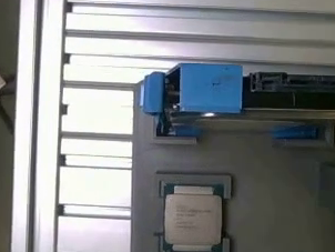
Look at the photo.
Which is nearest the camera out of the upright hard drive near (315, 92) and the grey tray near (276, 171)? Should be the upright hard drive.
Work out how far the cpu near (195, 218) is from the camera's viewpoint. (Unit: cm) About 32.2 cm from the camera.
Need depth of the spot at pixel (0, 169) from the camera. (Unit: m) Maybe 1.160 m.
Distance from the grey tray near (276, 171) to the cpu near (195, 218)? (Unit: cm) Estimated: 7.2 cm.
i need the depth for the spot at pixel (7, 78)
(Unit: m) Roughly 1.145 m.
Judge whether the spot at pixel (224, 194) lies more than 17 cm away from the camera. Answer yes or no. yes
